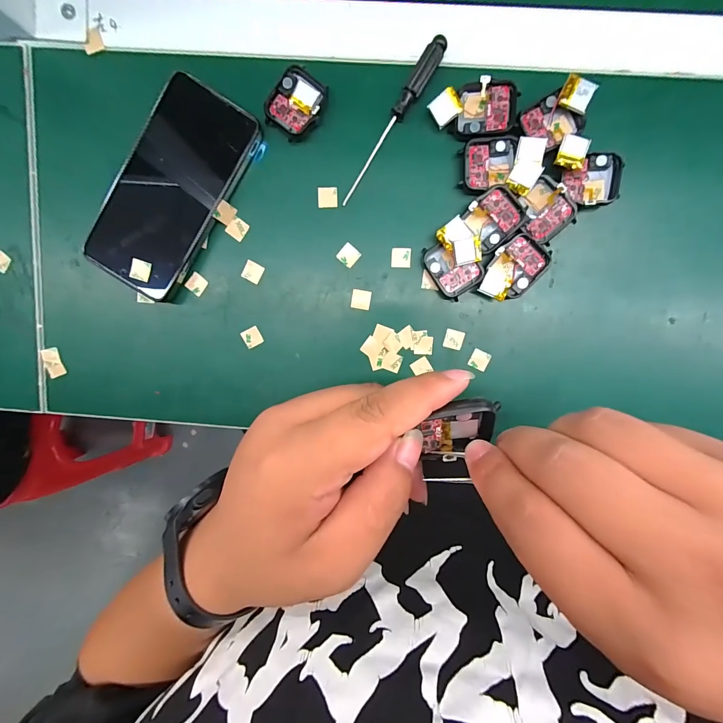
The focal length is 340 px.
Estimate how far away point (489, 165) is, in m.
0.25
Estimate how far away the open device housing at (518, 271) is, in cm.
26.9
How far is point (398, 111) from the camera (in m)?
0.25
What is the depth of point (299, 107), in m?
0.26
